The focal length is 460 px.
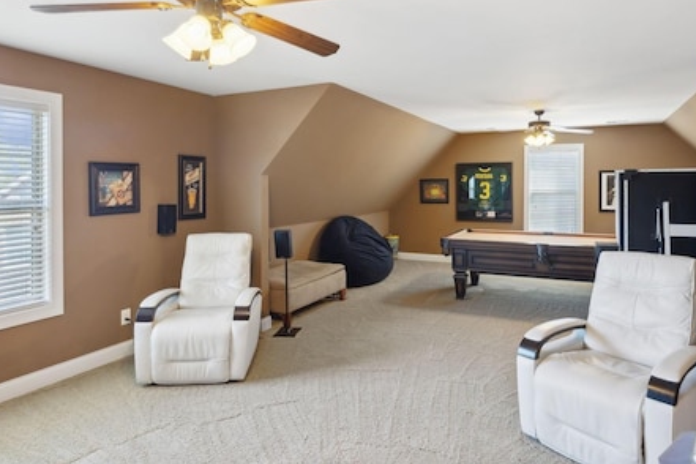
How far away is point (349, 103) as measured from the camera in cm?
480

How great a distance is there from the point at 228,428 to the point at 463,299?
3.67m

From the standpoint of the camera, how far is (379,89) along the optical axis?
4.56m

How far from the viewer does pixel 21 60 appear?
3402mm

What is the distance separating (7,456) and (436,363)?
2.84 m

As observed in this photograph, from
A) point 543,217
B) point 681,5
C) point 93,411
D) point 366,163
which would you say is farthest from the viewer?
point 543,217

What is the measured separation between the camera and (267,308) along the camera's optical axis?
510 centimetres

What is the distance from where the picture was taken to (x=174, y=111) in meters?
4.55

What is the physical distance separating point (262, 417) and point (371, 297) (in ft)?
10.3

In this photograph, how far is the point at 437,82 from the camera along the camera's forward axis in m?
4.25

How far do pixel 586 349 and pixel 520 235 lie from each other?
318cm

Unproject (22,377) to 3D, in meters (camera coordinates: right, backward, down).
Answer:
(-2.32, -3.59, 1.03)

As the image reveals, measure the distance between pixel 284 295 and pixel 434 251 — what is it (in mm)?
4302

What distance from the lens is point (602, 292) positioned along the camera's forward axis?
3001mm

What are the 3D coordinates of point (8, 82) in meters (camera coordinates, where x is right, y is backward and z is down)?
(-2.38, -3.35, -1.06)

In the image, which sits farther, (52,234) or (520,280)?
(520,280)

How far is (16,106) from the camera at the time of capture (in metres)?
3.42

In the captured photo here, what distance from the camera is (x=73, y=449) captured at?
9.30 ft

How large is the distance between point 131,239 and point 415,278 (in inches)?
166

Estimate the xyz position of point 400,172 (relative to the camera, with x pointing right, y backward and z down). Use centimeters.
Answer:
(91, -764, -102)

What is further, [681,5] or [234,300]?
[234,300]

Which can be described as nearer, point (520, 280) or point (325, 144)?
point (325, 144)

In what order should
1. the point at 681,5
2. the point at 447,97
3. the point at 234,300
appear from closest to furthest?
1. the point at 681,5
2. the point at 234,300
3. the point at 447,97
